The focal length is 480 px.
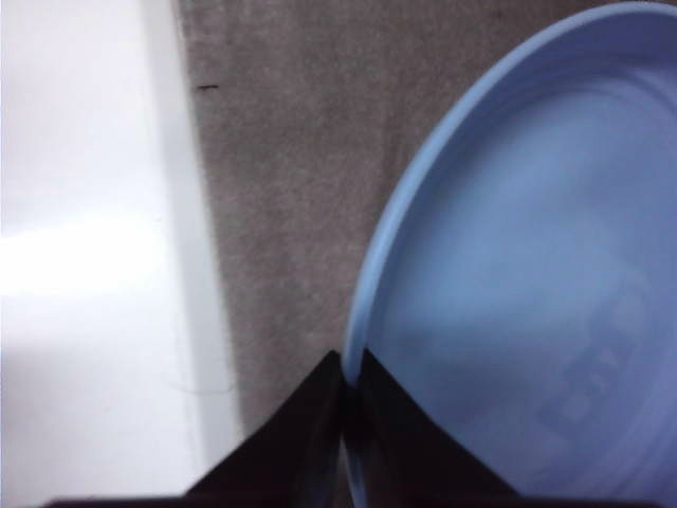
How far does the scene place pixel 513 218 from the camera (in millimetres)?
166

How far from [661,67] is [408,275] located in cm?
10.8

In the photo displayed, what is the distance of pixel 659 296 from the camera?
18.2 cm

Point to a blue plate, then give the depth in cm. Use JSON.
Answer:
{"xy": [529, 297], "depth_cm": 17.3}

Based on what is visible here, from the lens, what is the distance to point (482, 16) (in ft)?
0.735

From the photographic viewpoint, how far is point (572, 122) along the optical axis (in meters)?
0.161

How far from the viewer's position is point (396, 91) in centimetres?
21.3

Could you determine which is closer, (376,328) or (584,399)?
(376,328)

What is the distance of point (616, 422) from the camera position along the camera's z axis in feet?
0.609

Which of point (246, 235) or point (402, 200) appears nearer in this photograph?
point (402, 200)

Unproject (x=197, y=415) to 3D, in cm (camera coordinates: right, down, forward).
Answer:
(-5.8, 6.3, 18.5)

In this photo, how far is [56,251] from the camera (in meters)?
0.184

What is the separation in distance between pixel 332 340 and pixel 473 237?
0.238 feet

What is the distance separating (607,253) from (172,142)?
175mm

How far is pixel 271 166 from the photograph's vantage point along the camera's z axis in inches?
7.87

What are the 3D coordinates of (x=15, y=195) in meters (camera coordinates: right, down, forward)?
(-0.128, -0.022, 0.184)

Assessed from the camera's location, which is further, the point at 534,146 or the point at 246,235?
the point at 246,235

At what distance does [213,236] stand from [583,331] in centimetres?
14.8
